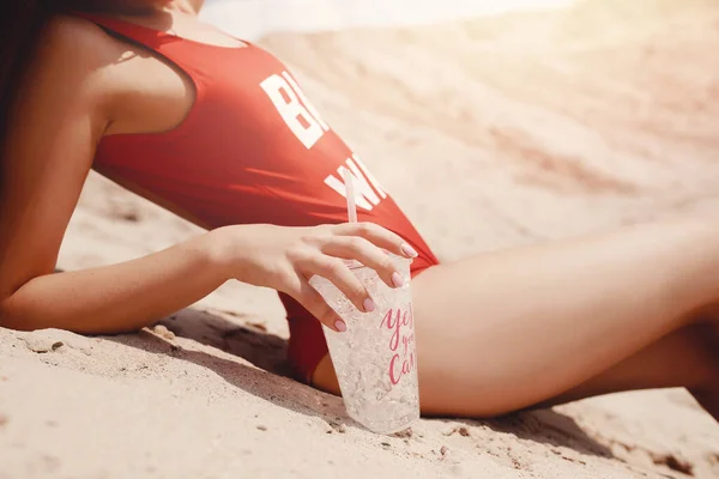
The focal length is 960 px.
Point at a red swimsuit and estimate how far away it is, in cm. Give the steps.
Pixel: (251, 158)
Edges: (89, 18), (416, 273)
Apparent span = √((416 - 89)² + (273 - 18)²) = 415 px
Real span ≈ 39.7 cm
Distance = focal length · real span / apparent span = 960 · 39.7 / 415 = 91.8 cm
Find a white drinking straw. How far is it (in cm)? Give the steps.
Pixel: (350, 195)
Edges: (345, 168), (354, 222)
Apparent span = √((354 - 345)² + (222 - 168)²) = 55 px
Real span ≈ 4.4 cm
Distance = focal length · real span / apparent span = 960 · 4.4 / 55 = 76.8 cm
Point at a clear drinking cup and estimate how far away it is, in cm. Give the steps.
Pixel: (376, 350)
Edges: (364, 266), (386, 431)
Apparent span = √((386 - 364)² + (431 - 266)²) = 166 px
Real span ≈ 13.6 cm
Distance = focal length · real span / apparent span = 960 · 13.6 / 166 = 78.7 cm
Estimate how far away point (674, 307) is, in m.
0.943
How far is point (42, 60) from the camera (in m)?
0.852
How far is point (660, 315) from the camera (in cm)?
94.2
